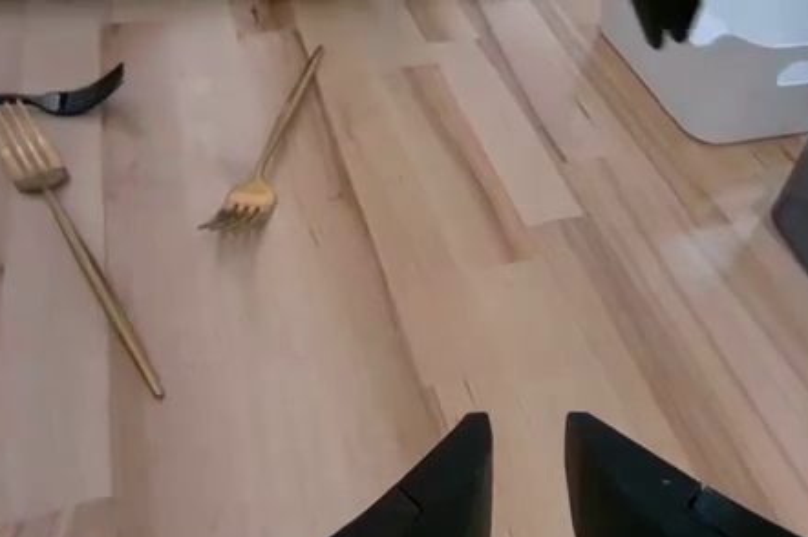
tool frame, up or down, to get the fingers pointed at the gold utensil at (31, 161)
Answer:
up
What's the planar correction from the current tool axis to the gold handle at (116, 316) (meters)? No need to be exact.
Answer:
left by 0.19 m / down by 0.04 m
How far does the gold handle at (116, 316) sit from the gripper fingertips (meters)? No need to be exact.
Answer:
0.26 m
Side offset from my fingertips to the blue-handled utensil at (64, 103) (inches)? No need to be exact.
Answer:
left by 11 in
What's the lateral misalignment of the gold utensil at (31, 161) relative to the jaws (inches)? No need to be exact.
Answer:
left by 10 in
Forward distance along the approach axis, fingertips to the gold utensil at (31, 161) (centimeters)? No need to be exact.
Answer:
25 cm
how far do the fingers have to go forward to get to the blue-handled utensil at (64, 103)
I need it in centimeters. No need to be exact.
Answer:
30 cm
